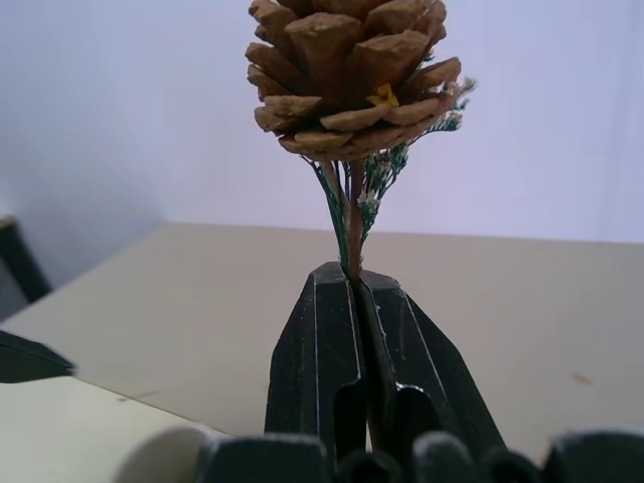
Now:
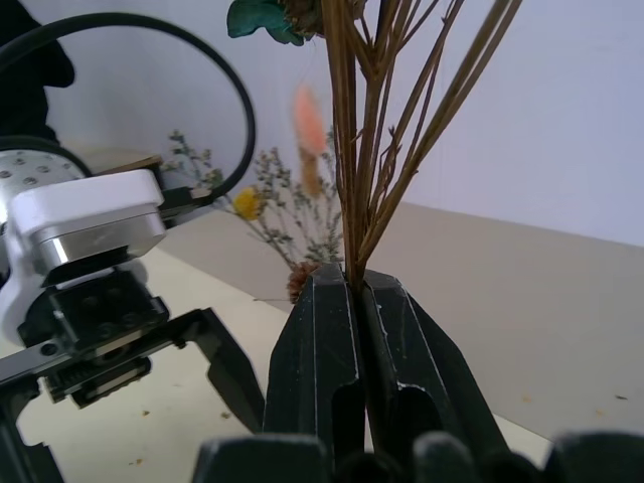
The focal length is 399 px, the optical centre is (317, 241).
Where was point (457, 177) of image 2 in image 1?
hidden
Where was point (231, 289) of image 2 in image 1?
[100, 388]
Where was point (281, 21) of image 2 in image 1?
moved
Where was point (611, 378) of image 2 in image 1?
[556, 413]
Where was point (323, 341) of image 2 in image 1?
on the gripper
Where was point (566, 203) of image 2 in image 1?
[466, 204]
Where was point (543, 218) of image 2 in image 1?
[448, 223]
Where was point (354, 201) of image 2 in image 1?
moved
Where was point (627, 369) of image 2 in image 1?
[569, 395]
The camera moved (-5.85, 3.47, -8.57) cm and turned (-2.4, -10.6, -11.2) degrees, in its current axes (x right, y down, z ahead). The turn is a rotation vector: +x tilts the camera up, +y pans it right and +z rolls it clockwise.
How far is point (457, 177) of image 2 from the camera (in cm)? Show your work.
In image 1: hidden, so can't triangulate
Estimated depth ≈ 70.5 cm
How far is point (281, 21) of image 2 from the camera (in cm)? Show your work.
In image 1: it moved, so can't triangulate
Estimated depth ≈ 10.7 cm
